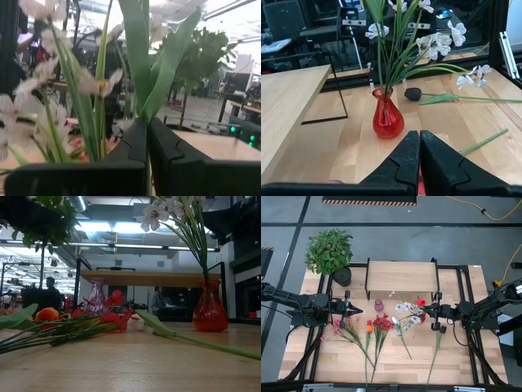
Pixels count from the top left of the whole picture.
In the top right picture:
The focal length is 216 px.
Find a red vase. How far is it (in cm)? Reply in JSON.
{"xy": [386, 119], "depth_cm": 45.0}
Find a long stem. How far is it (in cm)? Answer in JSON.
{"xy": [499, 100], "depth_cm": 53.8}
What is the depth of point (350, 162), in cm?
42.0
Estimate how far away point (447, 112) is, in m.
0.53
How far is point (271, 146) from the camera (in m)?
0.25
